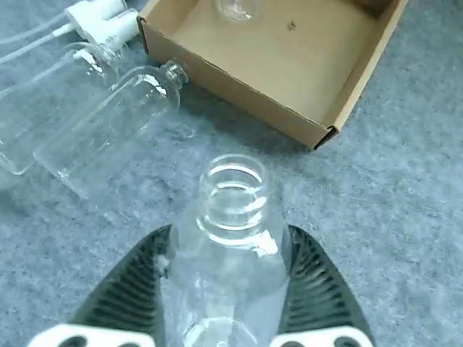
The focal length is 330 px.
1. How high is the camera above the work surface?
It's 22.1 centimetres up.
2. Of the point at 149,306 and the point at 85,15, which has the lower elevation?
The point at 85,15 is lower.
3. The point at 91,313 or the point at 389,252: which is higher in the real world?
It's the point at 91,313.
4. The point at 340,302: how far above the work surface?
It's 13.4 centimetres up.
